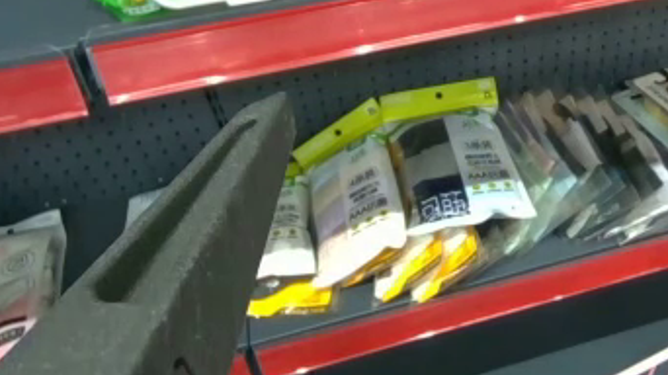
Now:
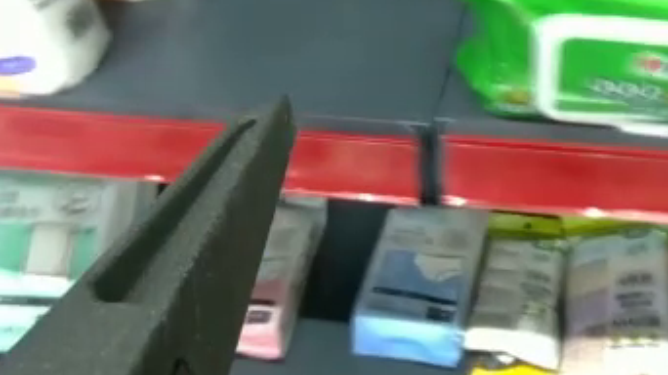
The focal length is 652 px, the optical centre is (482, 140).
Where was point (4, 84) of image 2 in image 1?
out of view
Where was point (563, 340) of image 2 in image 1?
[316, 248]
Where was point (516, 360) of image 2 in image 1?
[281, 280]
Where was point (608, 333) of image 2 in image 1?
[348, 225]
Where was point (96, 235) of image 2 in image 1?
out of view
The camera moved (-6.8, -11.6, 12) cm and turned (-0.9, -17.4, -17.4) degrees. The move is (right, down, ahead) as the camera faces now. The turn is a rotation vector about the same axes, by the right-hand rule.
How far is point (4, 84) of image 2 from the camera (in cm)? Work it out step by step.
In image 1: out of view, so can't triangulate
Depth ~ 37.5 cm
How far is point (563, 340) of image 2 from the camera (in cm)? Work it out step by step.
In image 1: (316, 248)
Lens distortion: small
Without the rotation = (316, 248) rotated by (0.9, 17.4, 17.4) degrees = (493, 211)
Disparity in y = 211 - 340 = -129 px
Pixels from centre = 211 - 140 = 71 px
Depth = (focal length * move down - pixels from centre * move ahead) / disparity = (652 * (-11.6) - 71 * 12) / (-129) = (-7563.2 - 852) / (-129) = -8415.2 / (-129) = 65.2 cm
